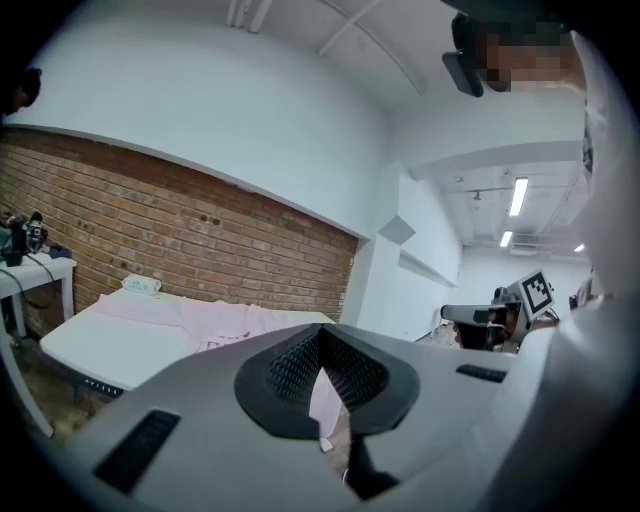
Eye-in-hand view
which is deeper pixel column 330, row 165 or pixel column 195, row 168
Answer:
It would be pixel column 330, row 165.
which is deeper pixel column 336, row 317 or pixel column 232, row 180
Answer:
It would be pixel column 336, row 317.
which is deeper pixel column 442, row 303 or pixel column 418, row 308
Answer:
It would be pixel column 442, row 303.
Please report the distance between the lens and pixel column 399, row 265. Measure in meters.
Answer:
About 1.83 m.
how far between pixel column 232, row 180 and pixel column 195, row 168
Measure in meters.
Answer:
Best guess: 0.21 m.
